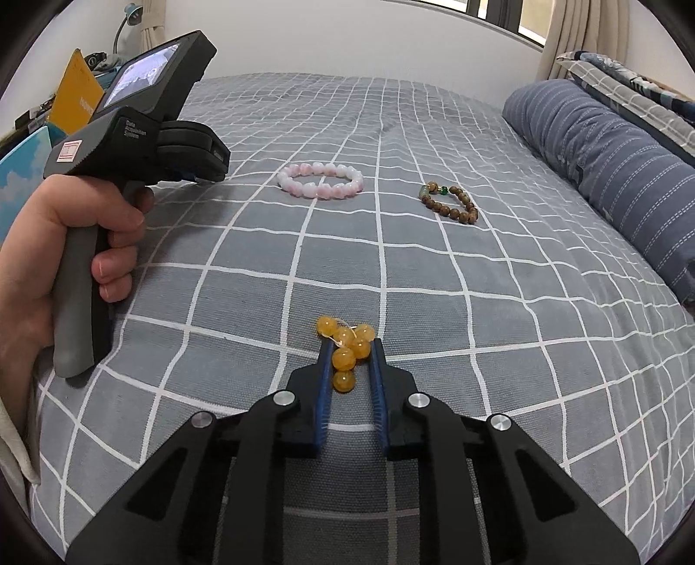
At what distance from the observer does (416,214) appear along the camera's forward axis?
0.664ft

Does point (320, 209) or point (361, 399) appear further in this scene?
point (320, 209)

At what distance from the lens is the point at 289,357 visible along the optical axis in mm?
109

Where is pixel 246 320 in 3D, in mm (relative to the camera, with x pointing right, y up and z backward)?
(-51, -17, -118)

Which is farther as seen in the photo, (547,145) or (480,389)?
(547,145)

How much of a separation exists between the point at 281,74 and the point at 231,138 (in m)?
0.74

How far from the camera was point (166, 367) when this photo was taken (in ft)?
0.31

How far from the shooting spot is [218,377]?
9.8 centimetres

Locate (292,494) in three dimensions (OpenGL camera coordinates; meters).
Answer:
(-0.022, -0.075, -0.071)

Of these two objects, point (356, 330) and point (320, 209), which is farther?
point (320, 209)

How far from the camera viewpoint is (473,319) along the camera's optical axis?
0.14 metres

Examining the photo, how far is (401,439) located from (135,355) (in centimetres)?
12.4

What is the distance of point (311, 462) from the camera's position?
0.265 feet

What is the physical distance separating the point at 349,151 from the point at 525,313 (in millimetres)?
276

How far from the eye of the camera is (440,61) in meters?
0.74

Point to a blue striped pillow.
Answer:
(608, 165)

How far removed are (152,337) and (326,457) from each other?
9.9 centimetres

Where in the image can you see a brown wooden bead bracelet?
(450, 202)

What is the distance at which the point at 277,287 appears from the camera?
0.13 meters

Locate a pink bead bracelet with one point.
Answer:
(322, 181)
